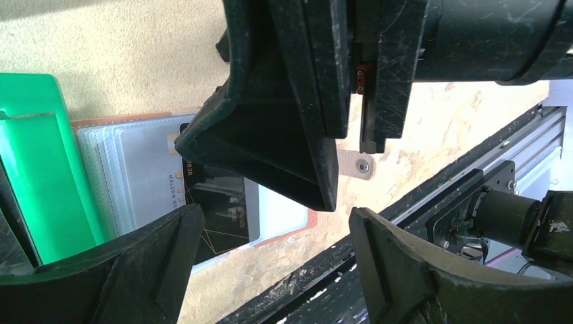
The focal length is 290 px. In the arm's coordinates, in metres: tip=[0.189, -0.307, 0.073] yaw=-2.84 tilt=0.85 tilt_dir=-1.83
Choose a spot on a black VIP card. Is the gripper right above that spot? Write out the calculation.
Black VIP card: at (213, 185)
Where the gripper would land: (239, 191)
Error right in the image ≈ -0.018 m
Error up in the image ≈ 0.007 m
Image right, in the arm's axes = (cos(yaw), sin(yaw)) = (cos(-2.84), sin(-2.84)) = (-0.955, -0.297)
Image up, in the arm's axes = (-sin(yaw), cos(yaw)) = (0.297, -0.955)
Move = error right × image right + error up × image up = -0.018 × (-0.955, -0.297) + 0.007 × (0.297, -0.955) = (0.019, -0.001) m
Target = tip + move = (0.189, -0.307) + (0.019, -0.001) = (0.208, -0.308) m
Distance to move = √(0.019² + (-0.001)²) = 0.019 m
Lined up (within 0.02 m)? 0.019 < 0.02, so yes
